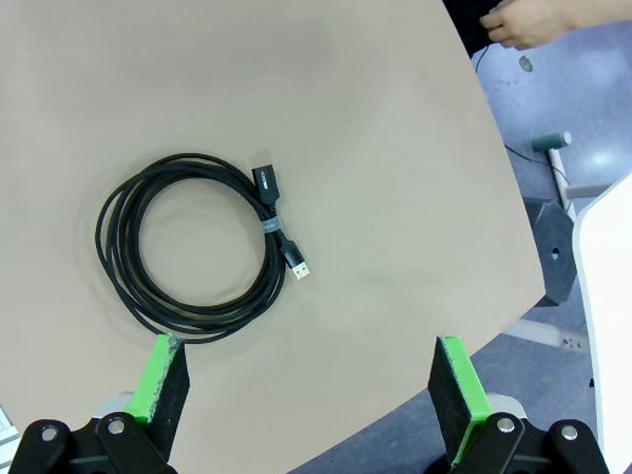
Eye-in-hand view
Could you tell me how far apart point (497,364) and point (536,223) really are? I need it in meters.
approx 0.707 metres
Tell me the distance from the viewpoint to point (259,346). I need it in meters.
Approximately 0.385 metres.
Depth of point (198,3) from the viewer? I need it in meters.
Roughly 0.366 metres from the viewpoint.
Give me the range from the camera to point (131,457). I need it in meters.
It's roughly 0.078 metres from the lens.
How much distance separates the camera from point (453,41)? I need it in meters.
It's roughly 0.466 metres from the lens.
distance camera point (500,171)
I need it in meters.
It's 0.486 metres away.
What's farther from the viewpoint: point (497,364) or point (536,223)?
It would be point (497,364).
What is the Euclidean distance between point (453,41) and point (259,346)? I need it in meters.
It's about 0.398 metres.
